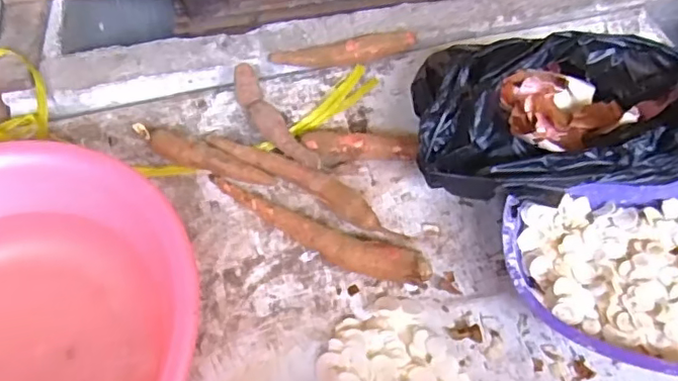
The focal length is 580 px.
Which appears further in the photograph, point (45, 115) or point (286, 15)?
point (286, 15)

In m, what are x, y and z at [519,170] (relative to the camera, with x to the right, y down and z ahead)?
(0.187, -0.022, 0.604)

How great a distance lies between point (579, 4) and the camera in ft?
2.703

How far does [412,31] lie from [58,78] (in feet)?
1.625

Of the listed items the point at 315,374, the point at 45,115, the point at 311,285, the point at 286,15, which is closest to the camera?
the point at 315,374

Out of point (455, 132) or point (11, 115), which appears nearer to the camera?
point (455, 132)

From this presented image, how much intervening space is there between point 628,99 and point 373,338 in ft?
1.297

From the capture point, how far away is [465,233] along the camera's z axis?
64.6cm

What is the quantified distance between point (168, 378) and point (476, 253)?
1.102ft

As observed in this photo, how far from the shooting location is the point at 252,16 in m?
1.688

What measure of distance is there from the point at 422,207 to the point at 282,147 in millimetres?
181

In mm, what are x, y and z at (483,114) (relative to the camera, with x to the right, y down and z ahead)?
(145, -77, 583)

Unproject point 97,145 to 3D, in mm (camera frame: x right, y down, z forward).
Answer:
(-312, -60, 748)

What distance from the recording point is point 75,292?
0.616 meters

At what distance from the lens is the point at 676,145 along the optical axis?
1.851 ft

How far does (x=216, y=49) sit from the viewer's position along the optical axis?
0.813 metres

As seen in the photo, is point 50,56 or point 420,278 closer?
point 420,278

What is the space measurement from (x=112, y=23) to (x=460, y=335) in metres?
0.914

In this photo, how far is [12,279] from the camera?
0.627 m

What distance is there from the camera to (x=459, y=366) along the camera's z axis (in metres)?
0.564

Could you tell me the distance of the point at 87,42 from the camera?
94.9 centimetres

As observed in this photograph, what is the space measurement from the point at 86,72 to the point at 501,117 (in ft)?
1.842

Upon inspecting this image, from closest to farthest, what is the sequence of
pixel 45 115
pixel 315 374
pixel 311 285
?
1. pixel 315 374
2. pixel 311 285
3. pixel 45 115
